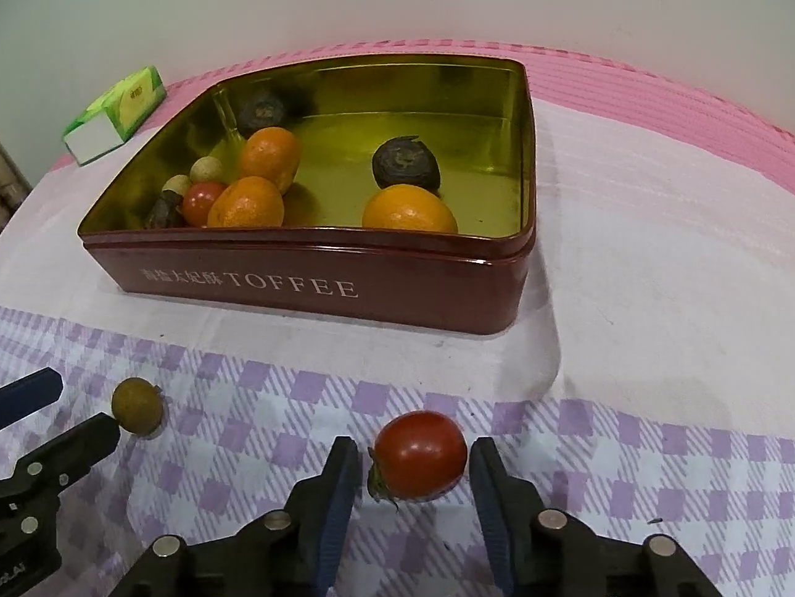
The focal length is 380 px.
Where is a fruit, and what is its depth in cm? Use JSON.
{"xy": [420, 453], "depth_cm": 10.7}
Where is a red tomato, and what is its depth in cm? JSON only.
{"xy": [200, 197], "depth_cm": 17.4}
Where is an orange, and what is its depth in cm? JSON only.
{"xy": [409, 208], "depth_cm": 14.2}
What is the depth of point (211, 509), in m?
0.12
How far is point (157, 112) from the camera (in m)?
0.34
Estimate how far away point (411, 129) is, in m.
0.23
